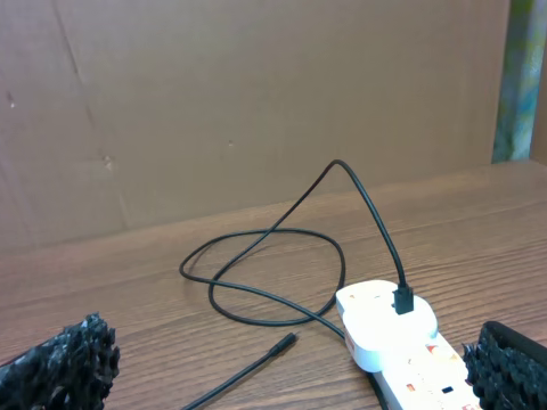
How much does the wrist need to advance for the fingertips to be even with the charger @ (385, 322)?

About 14 cm.

How much do the fingers need to go left or right to get in line with the charger @ (385, 322)?

6 cm right.

